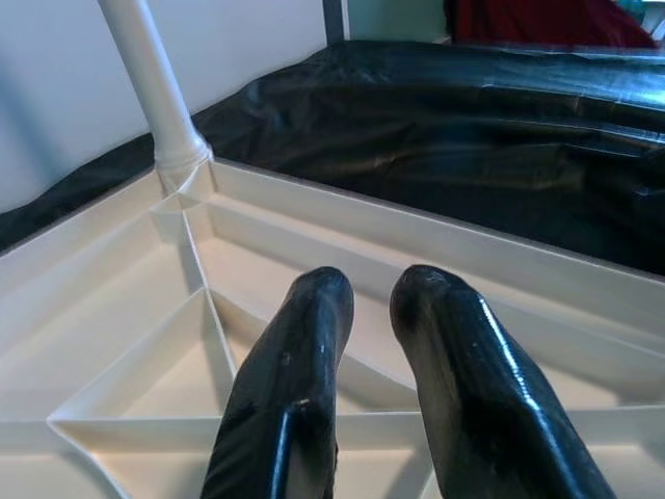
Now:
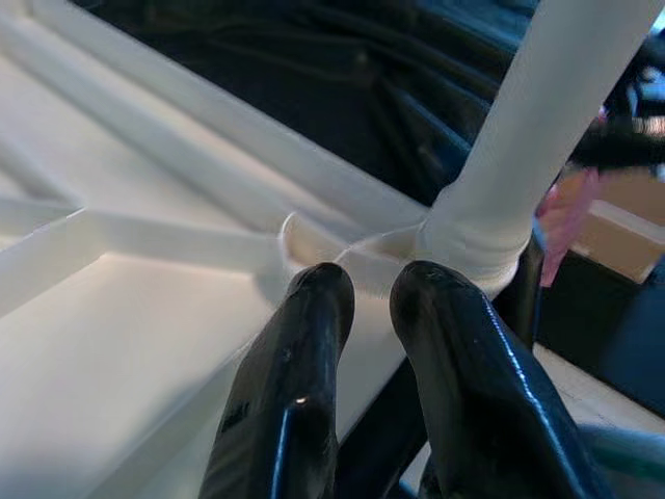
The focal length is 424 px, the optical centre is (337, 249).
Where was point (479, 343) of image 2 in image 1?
on the gripper
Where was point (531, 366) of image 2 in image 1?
on the gripper
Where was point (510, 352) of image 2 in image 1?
on the gripper
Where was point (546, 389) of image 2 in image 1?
on the gripper
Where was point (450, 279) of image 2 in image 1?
on the gripper
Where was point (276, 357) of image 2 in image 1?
on the gripper
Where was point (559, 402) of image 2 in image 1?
on the gripper
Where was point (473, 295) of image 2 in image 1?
on the gripper
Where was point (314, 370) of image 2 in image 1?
on the gripper
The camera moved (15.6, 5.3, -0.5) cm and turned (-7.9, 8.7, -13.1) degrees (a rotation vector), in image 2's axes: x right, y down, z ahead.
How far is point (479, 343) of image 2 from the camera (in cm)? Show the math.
In image 1: it moves with the camera, so can't triangulate
Depth ≈ 6.5 cm
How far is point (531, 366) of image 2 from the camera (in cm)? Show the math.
In image 1: it moves with the camera, so can't triangulate
Depth ≈ 6.3 cm
